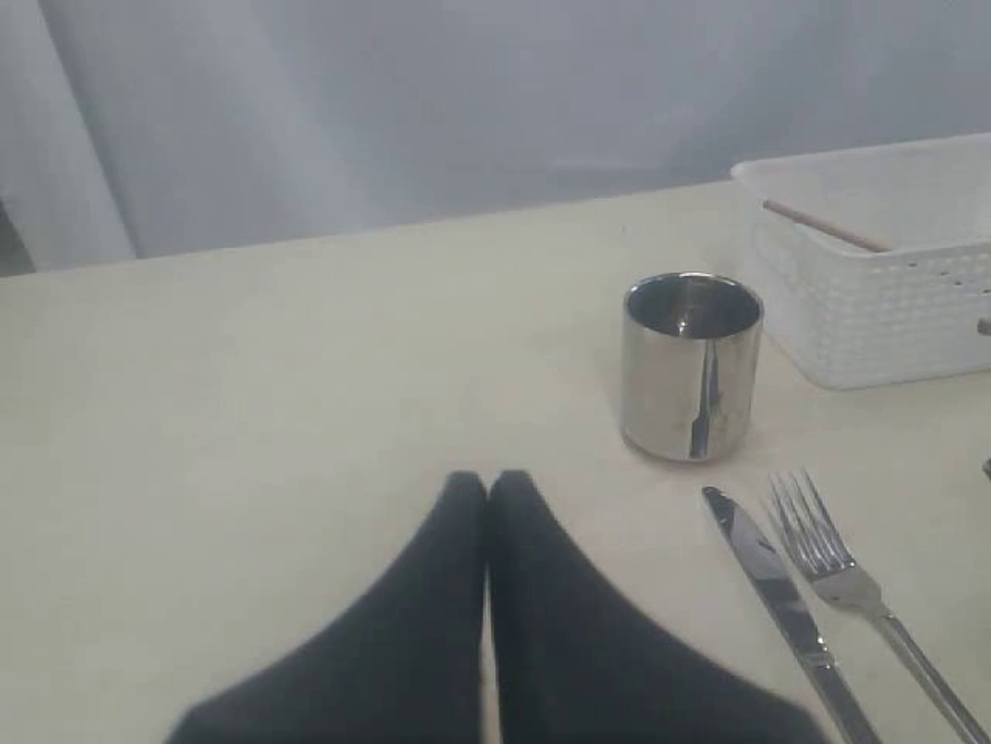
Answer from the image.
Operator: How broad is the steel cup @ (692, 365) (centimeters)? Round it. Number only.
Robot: 6
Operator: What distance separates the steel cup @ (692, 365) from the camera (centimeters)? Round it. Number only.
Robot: 36
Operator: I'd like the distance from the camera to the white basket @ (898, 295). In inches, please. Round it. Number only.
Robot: 16
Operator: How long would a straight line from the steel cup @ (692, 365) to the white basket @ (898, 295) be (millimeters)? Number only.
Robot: 125
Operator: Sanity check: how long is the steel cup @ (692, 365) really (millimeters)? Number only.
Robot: 102
